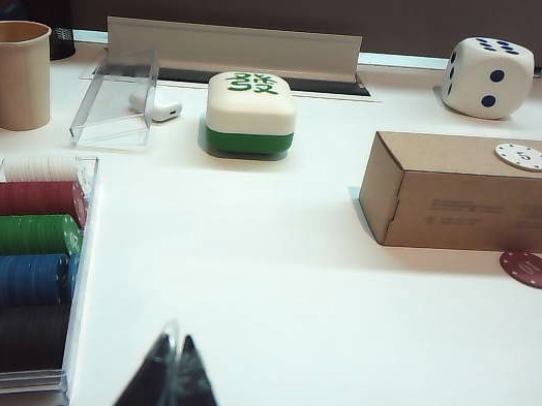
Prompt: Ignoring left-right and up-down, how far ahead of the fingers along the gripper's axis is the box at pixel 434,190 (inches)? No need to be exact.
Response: About 9 inches, forward only.

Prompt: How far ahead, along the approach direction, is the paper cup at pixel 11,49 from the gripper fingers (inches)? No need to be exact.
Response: About 14 inches along the axis.

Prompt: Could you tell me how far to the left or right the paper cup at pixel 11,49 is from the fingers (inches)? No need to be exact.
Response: My estimate is 7 inches to the left.

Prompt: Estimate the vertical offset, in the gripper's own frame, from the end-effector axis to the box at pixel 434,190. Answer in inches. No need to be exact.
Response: It's 4 inches down.

